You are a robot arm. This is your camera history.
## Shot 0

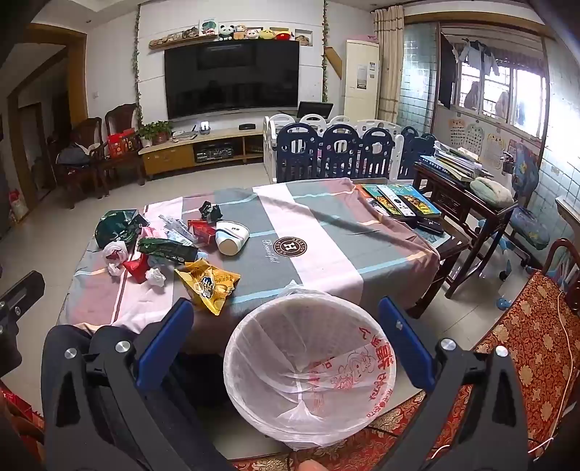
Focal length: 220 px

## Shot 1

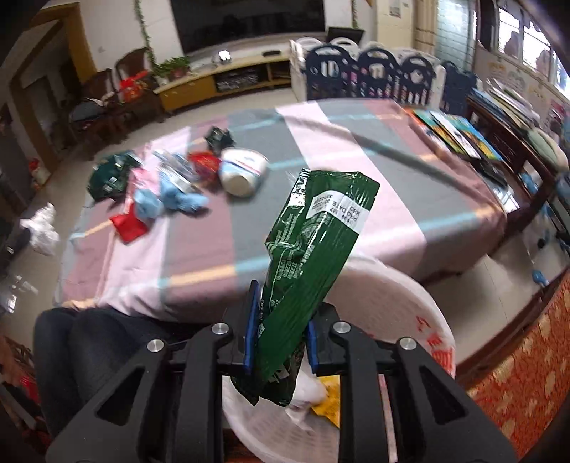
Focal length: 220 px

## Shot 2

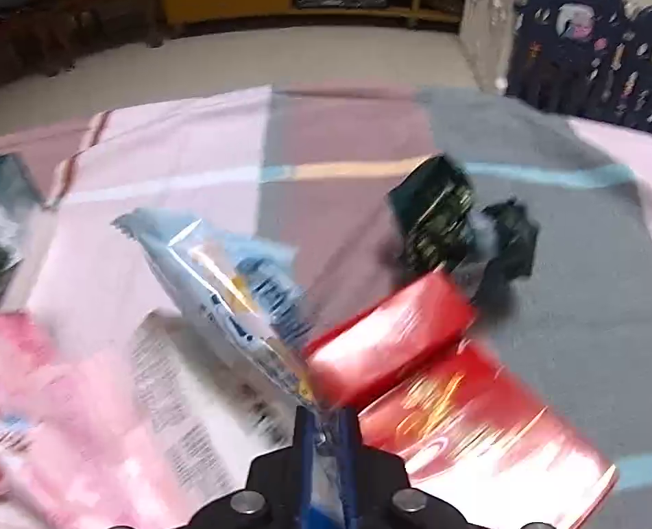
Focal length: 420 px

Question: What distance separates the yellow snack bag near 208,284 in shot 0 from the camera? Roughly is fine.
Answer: approximately 377 mm

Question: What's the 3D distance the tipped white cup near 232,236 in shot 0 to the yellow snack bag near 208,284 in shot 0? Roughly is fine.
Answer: approximately 173 mm

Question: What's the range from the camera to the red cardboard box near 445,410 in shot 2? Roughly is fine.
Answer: approximately 117 mm

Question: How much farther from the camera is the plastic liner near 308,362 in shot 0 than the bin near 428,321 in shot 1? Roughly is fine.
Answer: 257 mm

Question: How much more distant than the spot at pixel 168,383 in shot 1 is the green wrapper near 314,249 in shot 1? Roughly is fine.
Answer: approximately 35 mm

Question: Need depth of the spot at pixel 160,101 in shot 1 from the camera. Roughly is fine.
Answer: approximately 1801 mm

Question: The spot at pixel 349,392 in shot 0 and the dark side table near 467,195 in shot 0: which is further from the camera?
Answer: the dark side table near 467,195 in shot 0

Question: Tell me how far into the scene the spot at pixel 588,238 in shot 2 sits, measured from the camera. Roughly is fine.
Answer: approximately 226 mm

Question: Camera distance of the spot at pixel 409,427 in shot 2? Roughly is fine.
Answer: approximately 114 mm

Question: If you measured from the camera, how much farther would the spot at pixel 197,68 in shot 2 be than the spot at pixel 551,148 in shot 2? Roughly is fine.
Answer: approximately 1270 mm

